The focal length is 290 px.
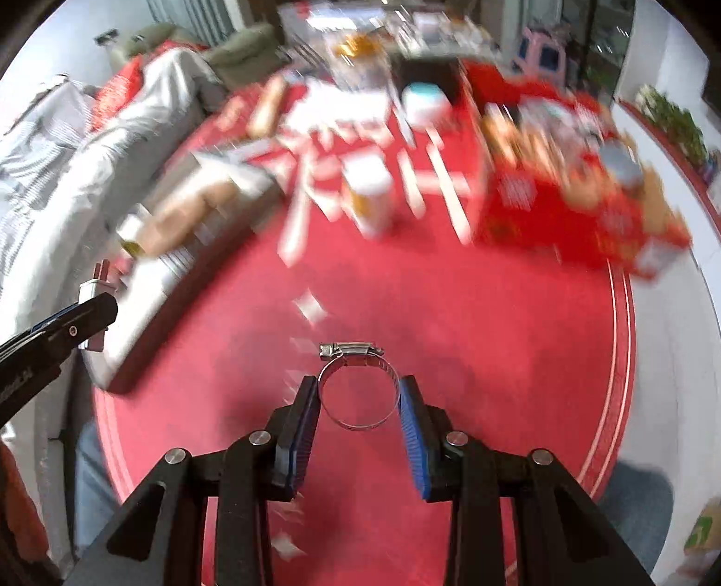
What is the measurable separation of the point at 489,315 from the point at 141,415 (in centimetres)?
33.2

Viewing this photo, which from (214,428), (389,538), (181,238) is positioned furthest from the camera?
(181,238)

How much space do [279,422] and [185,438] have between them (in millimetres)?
175

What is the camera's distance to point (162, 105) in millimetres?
847

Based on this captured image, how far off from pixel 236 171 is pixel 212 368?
0.795 feet

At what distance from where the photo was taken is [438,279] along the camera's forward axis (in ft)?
0.764

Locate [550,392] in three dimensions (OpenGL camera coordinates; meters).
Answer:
(0.148, -0.075, -0.177)

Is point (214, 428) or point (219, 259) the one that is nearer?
point (214, 428)

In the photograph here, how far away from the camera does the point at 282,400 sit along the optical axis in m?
0.198

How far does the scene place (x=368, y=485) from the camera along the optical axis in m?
0.163

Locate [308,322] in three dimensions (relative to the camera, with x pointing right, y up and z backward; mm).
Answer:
(-41, -24, -226)

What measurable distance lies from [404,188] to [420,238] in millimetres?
70

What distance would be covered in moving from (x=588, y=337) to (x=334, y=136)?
1.257 feet

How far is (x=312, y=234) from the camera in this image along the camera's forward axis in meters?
0.269

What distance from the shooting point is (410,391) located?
103mm

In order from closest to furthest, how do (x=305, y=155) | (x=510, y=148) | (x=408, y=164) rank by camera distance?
(x=510, y=148), (x=408, y=164), (x=305, y=155)

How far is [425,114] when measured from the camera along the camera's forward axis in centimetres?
31.6

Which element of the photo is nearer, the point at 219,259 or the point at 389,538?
the point at 389,538

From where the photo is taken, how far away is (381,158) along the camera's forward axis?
318mm

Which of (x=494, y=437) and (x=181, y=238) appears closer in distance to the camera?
(x=494, y=437)

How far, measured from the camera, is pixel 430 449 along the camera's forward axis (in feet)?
0.233

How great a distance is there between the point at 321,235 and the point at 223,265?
0.104 m

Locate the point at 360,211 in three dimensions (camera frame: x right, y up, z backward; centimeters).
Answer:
(0.0, 6.8, -23.3)
